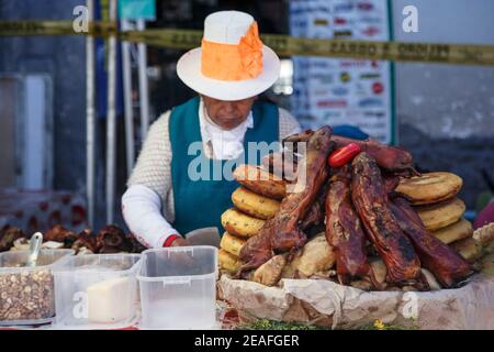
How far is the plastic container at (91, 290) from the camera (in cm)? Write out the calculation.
Edge pixels: (54, 288), (138, 288)
Actual size ≈ 26.5 cm
Size in pixels = 138 - 54 = 84 px
Focal length ≈ 700 px
Depth = focal length × actual size / size in pixels = 700 × 26.5 / 84 = 220.8 cm
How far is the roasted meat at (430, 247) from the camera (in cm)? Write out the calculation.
Edge pixels: (390, 200), (467, 277)
Actual size ≈ 33.1 cm
Size in pixels = √((467 - 390)² + (277 - 200)²) = 109 px
Depth = focal length × actual size / size in pixels = 700 × 33.1 / 109 = 212.6 cm
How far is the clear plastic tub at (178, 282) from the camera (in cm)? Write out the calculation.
Edge pixels: (178, 246), (178, 329)
Actual size ≈ 25.4 cm
Size in pixels = 329 - 246 = 83 px
Depth = focal length × actual size / size in pixels = 700 × 25.4 / 83 = 214.2 cm
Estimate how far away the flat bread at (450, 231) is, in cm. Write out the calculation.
Edge pixels: (438, 238), (471, 223)
Actual size ≈ 11.8 cm
Size in pixels = √((471 - 438)² + (238 - 223)²) = 36 px
Depth = focal length × actual size / size in pixels = 700 × 11.8 / 36 = 229.4 cm
